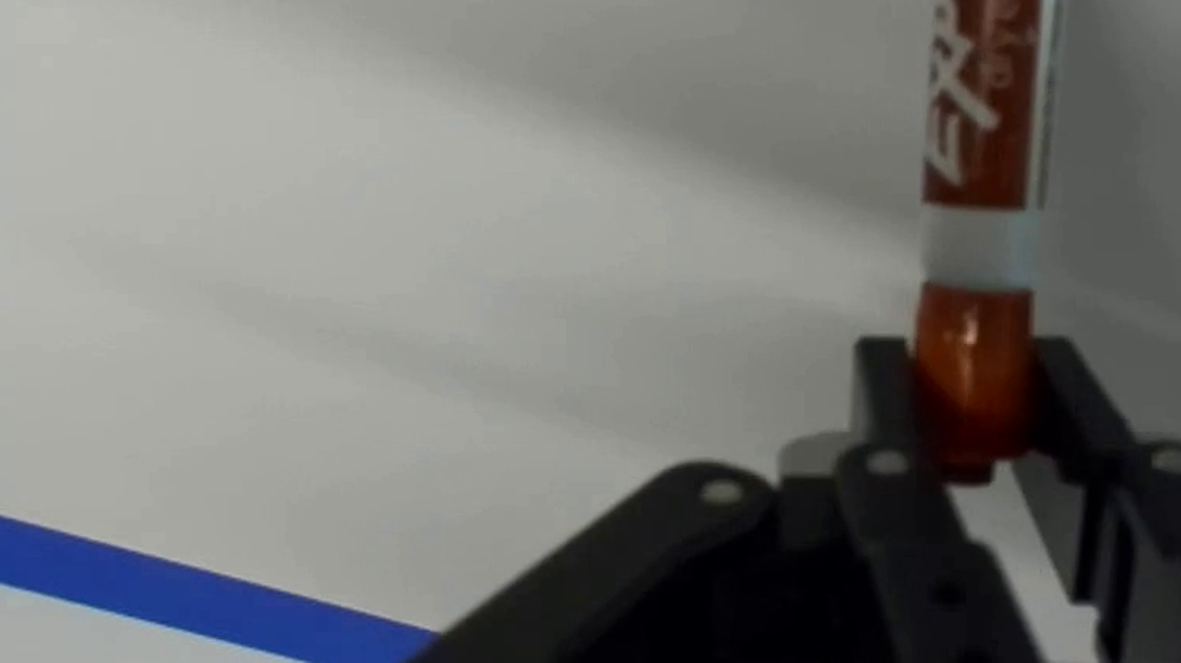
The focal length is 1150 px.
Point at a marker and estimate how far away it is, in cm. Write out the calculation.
Position in the image: (973, 385)
Endpoints: (928, 94), (1053, 103)
Span in the image = √((1053 - 928)² + (103 - 94)²) = 125 px
Physical span ≈ 1.7 cm
Distance = focal length · physical span / span in the image = 1150 · 1.7 / 125 = 15.6 cm
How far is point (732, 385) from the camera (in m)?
0.224
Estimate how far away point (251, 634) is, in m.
0.270
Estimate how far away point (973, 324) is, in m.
0.160
